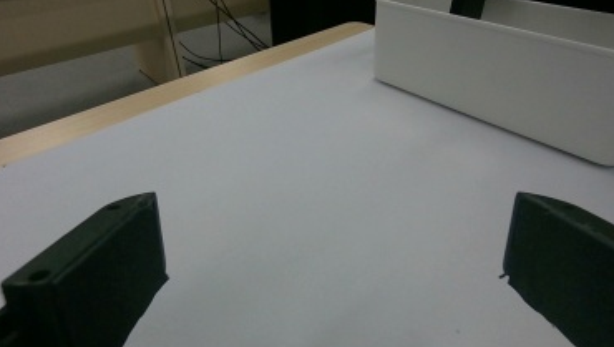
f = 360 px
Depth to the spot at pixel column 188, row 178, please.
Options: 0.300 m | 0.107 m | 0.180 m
0.300 m
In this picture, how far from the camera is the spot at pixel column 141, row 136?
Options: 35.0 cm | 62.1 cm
35.0 cm
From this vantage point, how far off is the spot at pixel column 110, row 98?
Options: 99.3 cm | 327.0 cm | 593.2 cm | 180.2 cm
180.2 cm
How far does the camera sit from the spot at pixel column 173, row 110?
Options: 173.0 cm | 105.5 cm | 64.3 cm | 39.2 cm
39.2 cm
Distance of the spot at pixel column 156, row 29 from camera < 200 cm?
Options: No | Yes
Yes
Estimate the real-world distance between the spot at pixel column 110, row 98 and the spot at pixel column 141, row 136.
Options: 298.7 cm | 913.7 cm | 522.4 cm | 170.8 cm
170.8 cm
